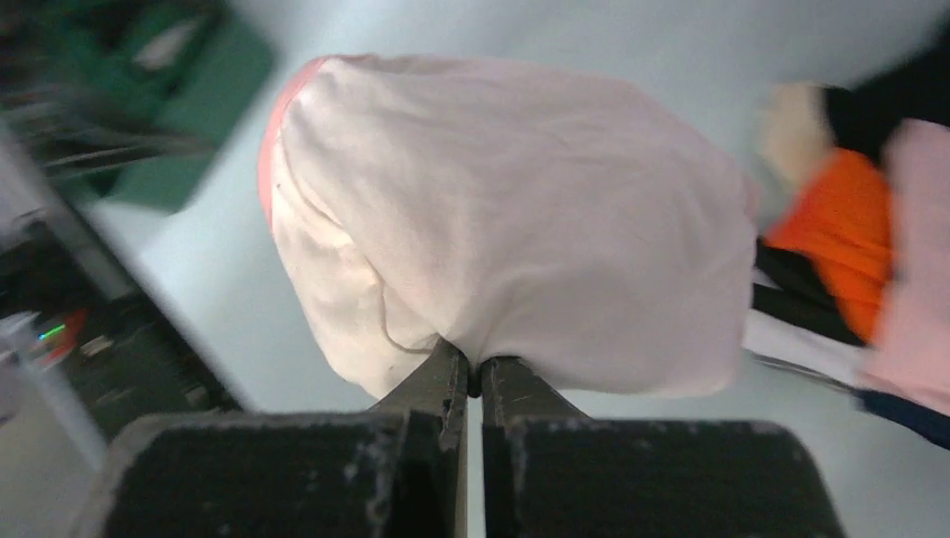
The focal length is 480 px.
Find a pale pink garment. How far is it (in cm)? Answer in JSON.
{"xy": [909, 363], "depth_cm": 29.6}
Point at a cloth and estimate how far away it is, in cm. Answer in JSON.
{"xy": [509, 212], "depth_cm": 12.3}
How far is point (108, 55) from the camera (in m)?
0.491
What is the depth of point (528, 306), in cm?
11.9
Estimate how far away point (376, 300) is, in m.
0.132
